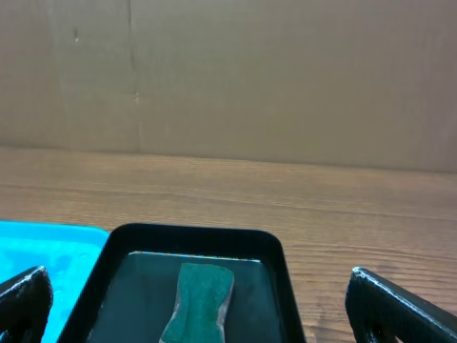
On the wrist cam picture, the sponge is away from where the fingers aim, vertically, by 14.8 cm down.
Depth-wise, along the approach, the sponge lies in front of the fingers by 12.9 cm.
